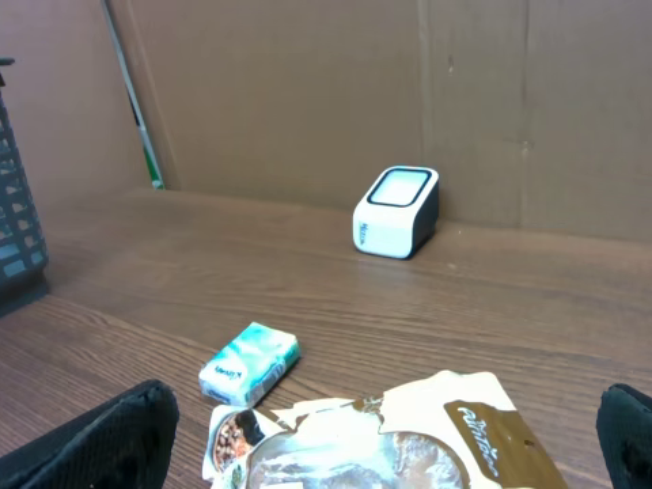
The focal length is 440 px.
left or right the green packet	left
fingertips to the green packet along approach axis (millimeters)	211
